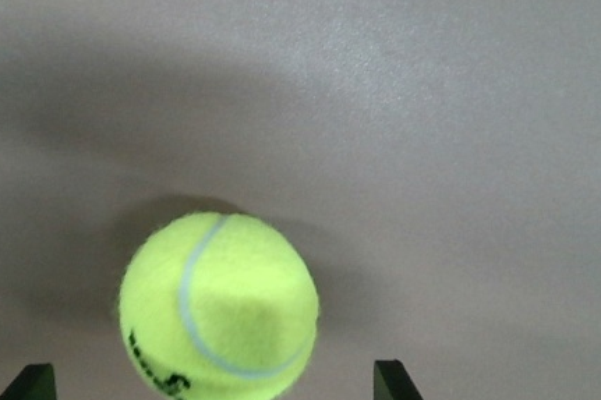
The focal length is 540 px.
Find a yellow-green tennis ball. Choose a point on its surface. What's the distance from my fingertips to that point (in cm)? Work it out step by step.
Where the fingertips would meet: pixel (215, 374), depth ~ 16.4 cm
Yellow-green tennis ball: pixel (218, 301), depth ~ 15.9 cm
Ahead = object depth - fingertip depth = 15.9 - 16.4 = -0.5 cm
Right of the fingertips ~ 0.1 cm
Down from the fingertips ~ -2.3 cm
Straight-line distance = sqrt(ahead**2 + right**2 + down**2) = sqrt((-0.5)**2 + 0.1**2 + (-2.3)**2) = 2.4 cm
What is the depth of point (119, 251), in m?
0.213
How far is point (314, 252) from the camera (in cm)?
21.6
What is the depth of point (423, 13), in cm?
20.0
